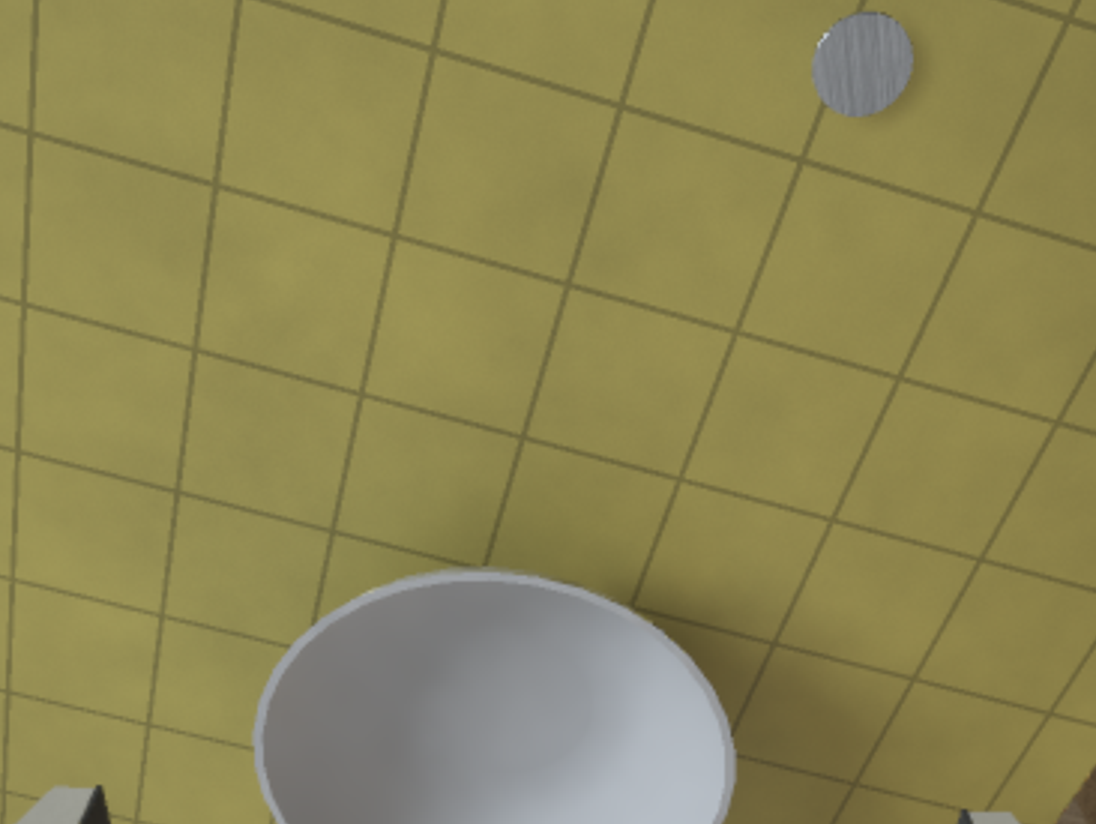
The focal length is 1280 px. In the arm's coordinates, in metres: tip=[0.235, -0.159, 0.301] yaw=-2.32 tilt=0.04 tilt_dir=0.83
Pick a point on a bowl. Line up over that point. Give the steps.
Bowl: at (495, 753)
Where the gripper would land: (578, 223)
Gap right in the picture ≈ -0.022 m
Gap up in the picture ≈ -0.192 m
Picture right, in the arm's axes = (cos(yaw), sin(yaw)) = (cos(-2.32), sin(-2.32)) = (-0.681, -0.732)
Picture up, in the arm's axes = (-sin(yaw), cos(yaw)) = (0.732, -0.681)
Move = gap right × picture right + gap up × picture up = -0.022 × (-0.681, -0.732) + (-0.192) × (0.732, -0.681) = (-0.126, 0.147) m
Target = tip + move = (0.235, -0.159) + (-0.126, 0.147) = (0.109, -0.012) m
Distance to move = √((-0.126)² + 0.147²) = 0.194 m
Already lined up (within 0.02 m)? 0.194 ≥ 0.02, so no
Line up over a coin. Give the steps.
Coin: at (863, 64)
Where the gripper would land: (578, 223)
Gap right in the picture ≈ 0.071 m
Gap up in the picture ≈ 0.046 m
Picture right, in the arm's axes = (cos(yaw), sin(yaw)) = (cos(-2.32), sin(-2.32)) = (-0.681, -0.732)
Picture up, in the arm's axes = (-sin(yaw), cos(yaw)) = (0.732, -0.681)
Move = gap right × picture right + gap up × picture up = 0.071 × (-0.681, -0.732) + 0.046 × (0.732, -0.681) = (-0.015, -0.083) m
Target = tip + move = (0.235, -0.159) + (-0.015, -0.083) = (0.220, -0.242) m
Distance to move = √((-0.015)² + (-0.083)²) = 0.084 m
Already lined up (within 0.02 m)? 0.084 ≥ 0.02, so no
